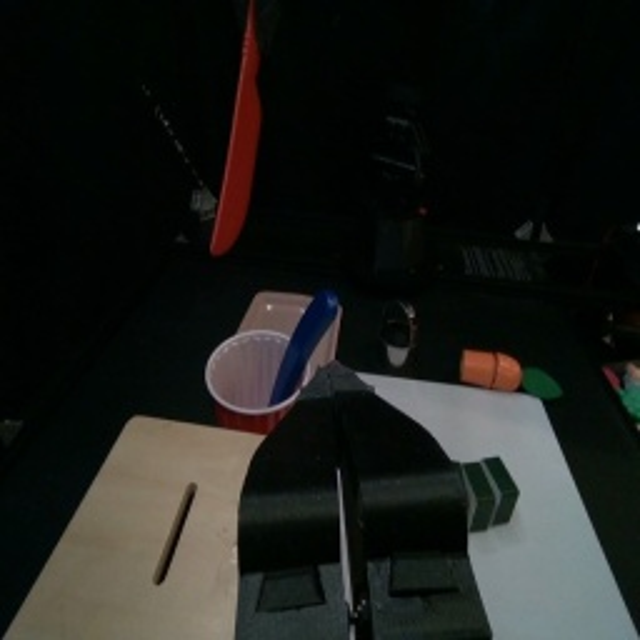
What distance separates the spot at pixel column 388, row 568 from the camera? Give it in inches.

The spot at pixel column 388, row 568 sits about 2.8 in away.

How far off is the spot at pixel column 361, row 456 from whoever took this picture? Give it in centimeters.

About 8.9 cm from the camera.

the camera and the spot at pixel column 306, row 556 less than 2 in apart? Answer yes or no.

No.

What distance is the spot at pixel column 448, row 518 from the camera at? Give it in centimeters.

Somewhere near 7.1 cm.

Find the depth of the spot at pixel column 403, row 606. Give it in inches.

Depth: 2.6 in.

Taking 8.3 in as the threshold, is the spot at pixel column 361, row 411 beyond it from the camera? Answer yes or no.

No.

